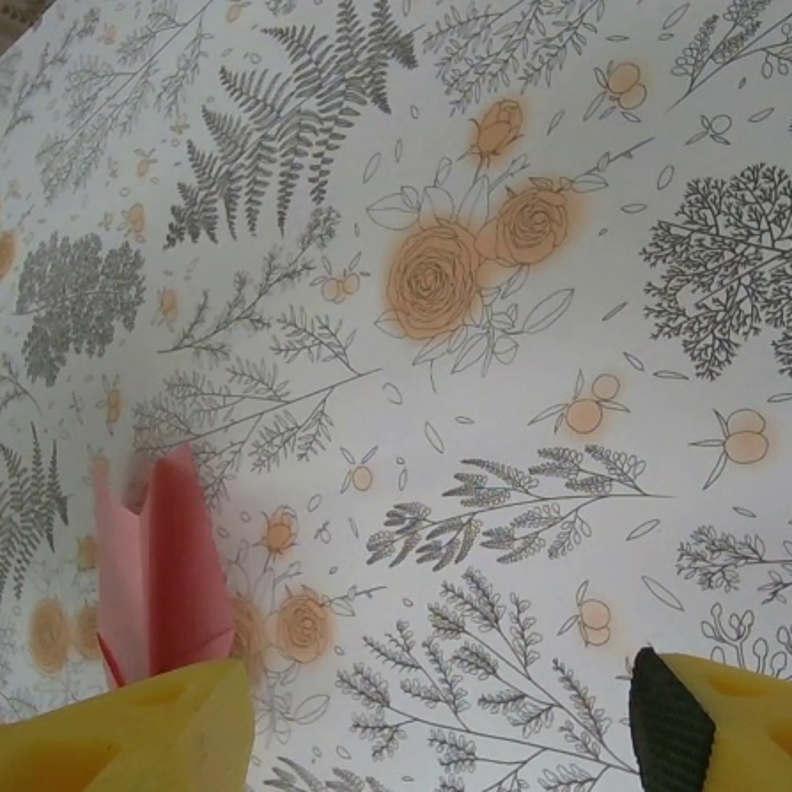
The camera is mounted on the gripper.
[request] how much do we shift the wrist sideways to center the fingers on the pink paper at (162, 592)
Reply in plain English.
[reply] 12.1 cm to the left.
[request] Please estimate how far the pink paper lies ahead of the gripper tips along its pointing axis. Reply in plain English.
[reply] Looks like 17.5 cm.
